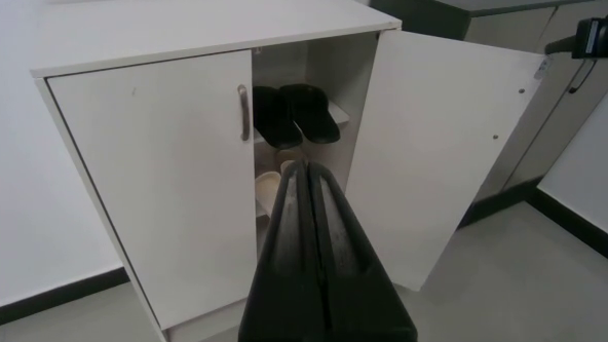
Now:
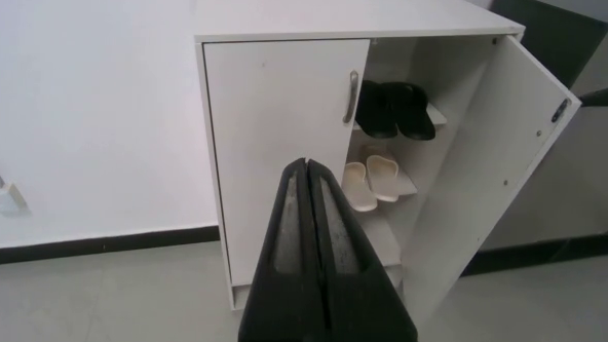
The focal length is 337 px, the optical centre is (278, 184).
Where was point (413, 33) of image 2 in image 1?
[294, 38]
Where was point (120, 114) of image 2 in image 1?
out of view
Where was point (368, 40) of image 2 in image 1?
[249, 51]
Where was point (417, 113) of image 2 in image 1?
[317, 117]
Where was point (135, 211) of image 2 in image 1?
[31, 267]
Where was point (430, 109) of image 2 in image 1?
[332, 108]
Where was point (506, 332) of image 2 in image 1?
[438, 303]
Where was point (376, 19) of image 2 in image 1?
[254, 25]
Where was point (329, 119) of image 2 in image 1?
[224, 138]
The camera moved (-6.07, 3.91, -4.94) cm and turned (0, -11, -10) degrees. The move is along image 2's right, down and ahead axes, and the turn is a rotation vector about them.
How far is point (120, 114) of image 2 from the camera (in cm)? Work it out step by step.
Same point in image 1: out of view, so can't triangulate
Estimated depth ≈ 88.0 cm
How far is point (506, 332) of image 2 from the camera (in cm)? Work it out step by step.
Same point in image 1: (438, 303)
Lens distortion: small
Without the rotation = (438, 303) rotated by (0, 11, 10) degrees = (499, 352)
Disparity in y = 352 - 332 = 20 px
Pixels from centre = 352 - 184 = 168 px
Depth = (focal length × move down - pixels from centre × move ahead) / disparity = (337 × 3.91 - 168 × (-4.94)) / 20 = (1317.67 - (-829.92)) / 20 = 2147.59 / 20 = 107.4 cm
